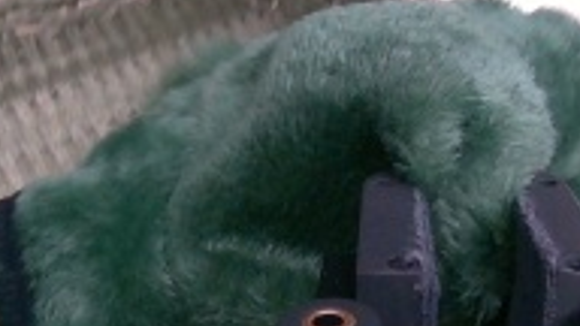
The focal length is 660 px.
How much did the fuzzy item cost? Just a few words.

Can't tell from the photo

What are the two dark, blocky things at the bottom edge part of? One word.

Gripper

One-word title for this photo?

Fluffy

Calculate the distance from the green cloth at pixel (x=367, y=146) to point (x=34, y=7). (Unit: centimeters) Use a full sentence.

As the crow flies, the green cloth at pixel (x=367, y=146) to point (x=34, y=7) is 26.4cm.

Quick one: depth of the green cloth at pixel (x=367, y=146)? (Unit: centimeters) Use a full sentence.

The photo places the green cloth at pixel (x=367, y=146) at a depth of 10.6cm.

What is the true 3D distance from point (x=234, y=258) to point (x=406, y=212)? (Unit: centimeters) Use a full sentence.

The distance of point (x=234, y=258) from point (x=406, y=212) is about 4.4cm.

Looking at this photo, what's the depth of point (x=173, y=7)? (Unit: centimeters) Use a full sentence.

From where the picture was taken, point (x=173, y=7) is about 34.8cm away.

